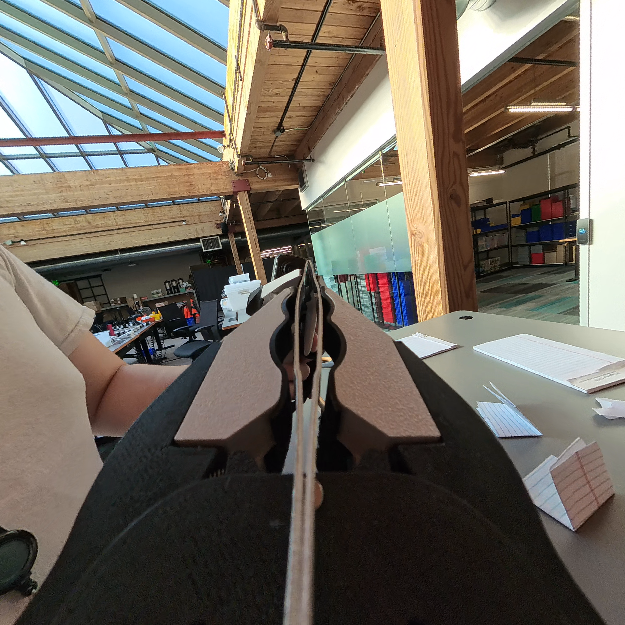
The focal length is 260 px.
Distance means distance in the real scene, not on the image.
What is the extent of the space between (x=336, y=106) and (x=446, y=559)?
458.6 cm

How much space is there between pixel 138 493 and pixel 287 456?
1.052 ft

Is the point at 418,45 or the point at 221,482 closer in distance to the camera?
the point at 221,482

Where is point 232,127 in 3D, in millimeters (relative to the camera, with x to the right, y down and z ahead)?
(-1236, -2869, 4073)

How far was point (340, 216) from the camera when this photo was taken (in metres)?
4.57

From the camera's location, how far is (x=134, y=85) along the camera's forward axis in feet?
15.95

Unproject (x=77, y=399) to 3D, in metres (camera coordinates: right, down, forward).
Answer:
(-0.245, 0.091, 0.274)

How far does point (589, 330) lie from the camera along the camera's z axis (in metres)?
0.54

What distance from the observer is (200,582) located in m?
0.04

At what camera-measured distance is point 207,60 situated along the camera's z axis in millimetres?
3870

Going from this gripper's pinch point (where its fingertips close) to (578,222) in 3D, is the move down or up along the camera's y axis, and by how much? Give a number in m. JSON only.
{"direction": "up", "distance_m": 0.530}

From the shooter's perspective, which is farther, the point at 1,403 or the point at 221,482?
the point at 1,403

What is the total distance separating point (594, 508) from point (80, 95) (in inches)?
310.95

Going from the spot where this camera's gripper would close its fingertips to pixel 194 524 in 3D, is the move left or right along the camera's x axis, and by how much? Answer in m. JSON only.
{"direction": "left", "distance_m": 0.019}

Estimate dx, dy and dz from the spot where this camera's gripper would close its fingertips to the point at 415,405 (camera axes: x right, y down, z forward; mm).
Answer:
(30, 39, -81)

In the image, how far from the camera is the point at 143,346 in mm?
4530

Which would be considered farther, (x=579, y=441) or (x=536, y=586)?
(x=579, y=441)

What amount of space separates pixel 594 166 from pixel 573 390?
1918 mm

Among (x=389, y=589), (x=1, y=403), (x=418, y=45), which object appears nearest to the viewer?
(x=389, y=589)

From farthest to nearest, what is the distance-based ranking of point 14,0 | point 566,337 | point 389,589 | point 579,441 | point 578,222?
1. point 14,0
2. point 578,222
3. point 566,337
4. point 579,441
5. point 389,589

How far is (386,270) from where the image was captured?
145.31 inches

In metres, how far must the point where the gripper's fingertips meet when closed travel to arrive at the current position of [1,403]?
0.27

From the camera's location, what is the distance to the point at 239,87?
3.15 metres

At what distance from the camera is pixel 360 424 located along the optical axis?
68 mm

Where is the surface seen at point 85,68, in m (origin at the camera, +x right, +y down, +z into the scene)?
(-4.068, -4.383, 4.704)

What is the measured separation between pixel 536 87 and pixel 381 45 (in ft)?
10.02

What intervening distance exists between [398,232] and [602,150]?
1.90 meters
